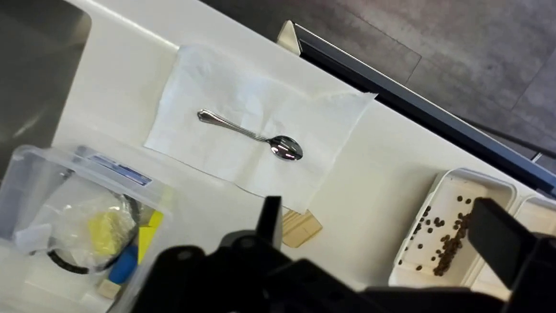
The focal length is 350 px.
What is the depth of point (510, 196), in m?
0.57
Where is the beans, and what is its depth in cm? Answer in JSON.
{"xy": [450, 249], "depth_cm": 62.7}
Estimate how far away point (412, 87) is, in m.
1.36
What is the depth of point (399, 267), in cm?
63.8
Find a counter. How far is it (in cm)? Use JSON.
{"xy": [373, 201], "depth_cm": 59.9}
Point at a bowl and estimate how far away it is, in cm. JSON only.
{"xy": [495, 189], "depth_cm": 58.6}
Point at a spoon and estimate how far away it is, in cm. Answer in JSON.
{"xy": [270, 140], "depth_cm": 54.6}
